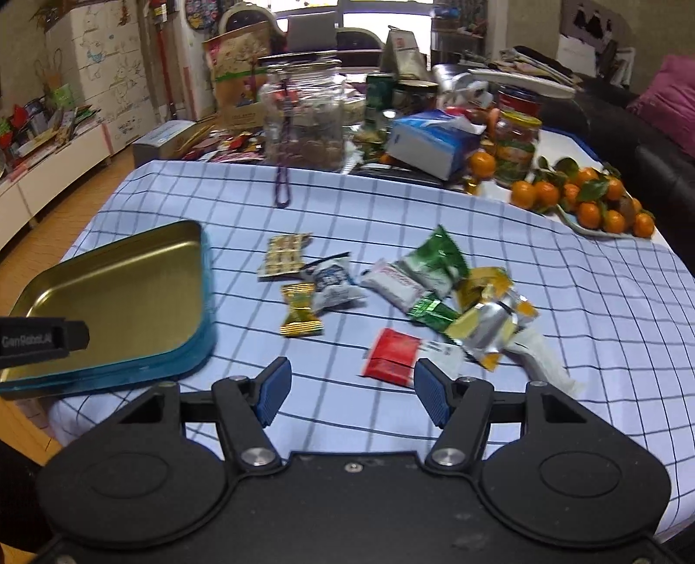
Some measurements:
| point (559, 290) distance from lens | 300mm |
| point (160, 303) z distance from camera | 308mm |
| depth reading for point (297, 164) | 473mm |
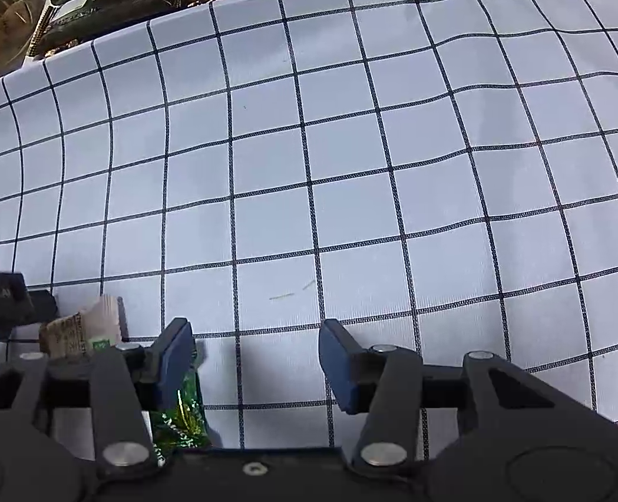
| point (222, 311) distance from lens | 211mm |
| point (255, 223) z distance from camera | 221mm |
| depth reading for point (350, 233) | 209mm |
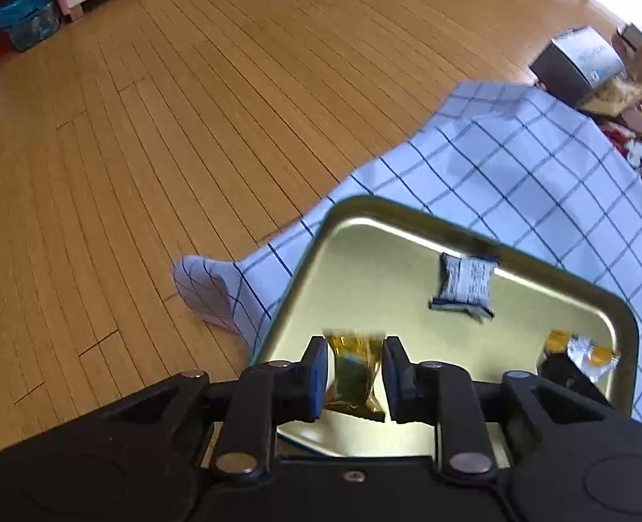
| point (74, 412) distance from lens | 558mm |
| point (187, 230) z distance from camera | 702mm |
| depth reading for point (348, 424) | 276mm |
